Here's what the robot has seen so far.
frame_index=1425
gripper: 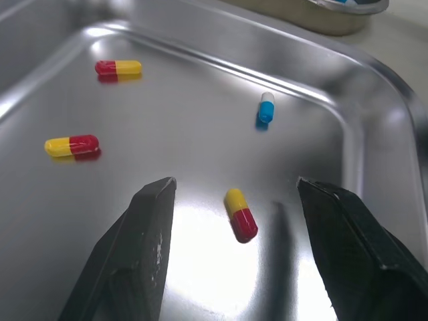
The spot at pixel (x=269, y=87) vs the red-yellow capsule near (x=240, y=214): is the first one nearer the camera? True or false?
False

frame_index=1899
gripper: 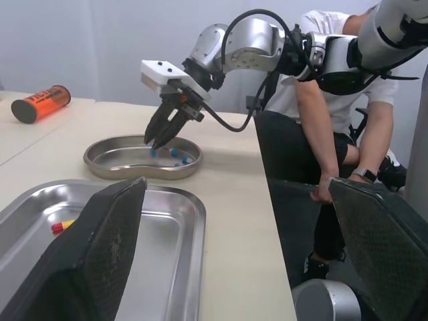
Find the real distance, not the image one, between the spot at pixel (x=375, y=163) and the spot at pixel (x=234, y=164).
Around 67.0 cm

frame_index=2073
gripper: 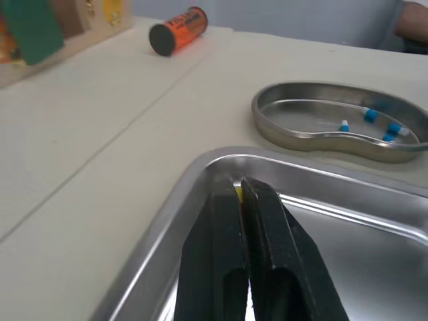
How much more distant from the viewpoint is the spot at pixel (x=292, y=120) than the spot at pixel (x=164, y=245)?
Around 13.3 cm

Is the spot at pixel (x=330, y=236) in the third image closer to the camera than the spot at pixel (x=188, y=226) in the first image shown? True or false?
False

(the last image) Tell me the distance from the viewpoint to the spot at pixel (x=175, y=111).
Around 30.7 cm

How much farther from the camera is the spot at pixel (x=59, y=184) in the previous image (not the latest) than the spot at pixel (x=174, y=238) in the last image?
14.9 cm

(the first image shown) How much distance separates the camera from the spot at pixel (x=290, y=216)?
Around 11.0 cm

